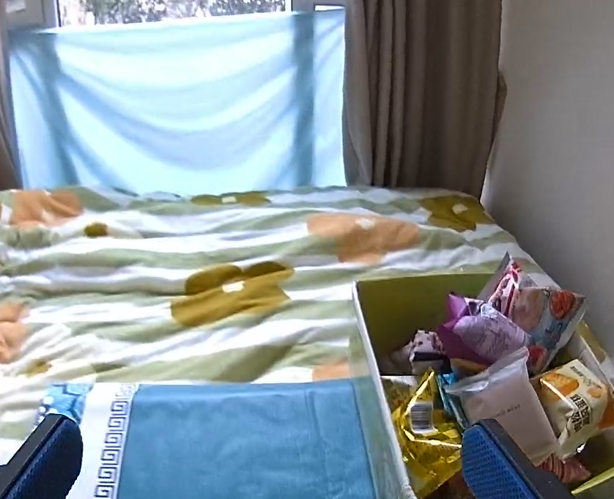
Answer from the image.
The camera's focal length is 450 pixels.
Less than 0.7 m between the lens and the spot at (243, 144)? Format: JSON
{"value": false}
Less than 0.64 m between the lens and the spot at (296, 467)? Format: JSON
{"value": true}
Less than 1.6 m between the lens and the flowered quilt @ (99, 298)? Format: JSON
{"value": true}
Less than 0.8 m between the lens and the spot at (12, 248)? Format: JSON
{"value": false}
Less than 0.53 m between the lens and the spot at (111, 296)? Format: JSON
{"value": false}
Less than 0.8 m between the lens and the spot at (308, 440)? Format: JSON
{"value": true}
